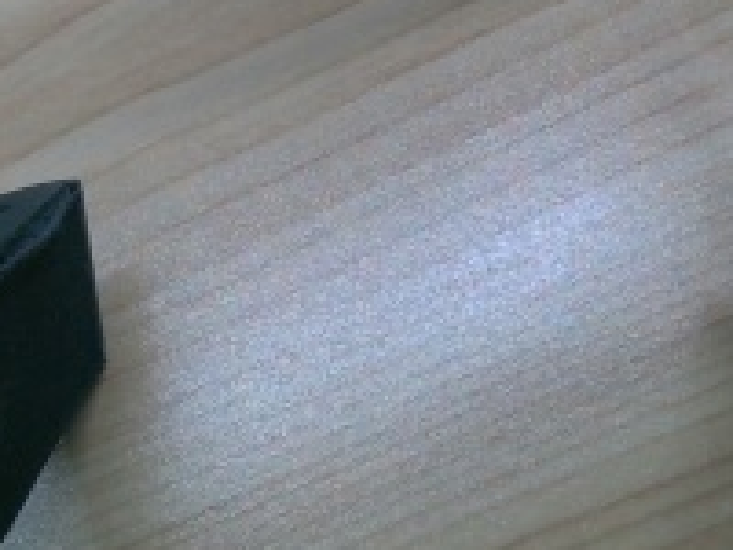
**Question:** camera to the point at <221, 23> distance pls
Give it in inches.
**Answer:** About 4.8 in from the camera.

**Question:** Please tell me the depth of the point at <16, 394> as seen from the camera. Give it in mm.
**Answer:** I'd estimate 76 mm.

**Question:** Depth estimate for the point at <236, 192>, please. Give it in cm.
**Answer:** Its depth is about 11.2 cm.

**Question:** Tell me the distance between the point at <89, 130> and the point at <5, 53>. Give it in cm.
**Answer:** Somewhere around 2.0 cm.

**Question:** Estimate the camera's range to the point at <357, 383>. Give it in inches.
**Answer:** The depth is 4.0 in.

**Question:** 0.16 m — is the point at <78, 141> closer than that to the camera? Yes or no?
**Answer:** Yes

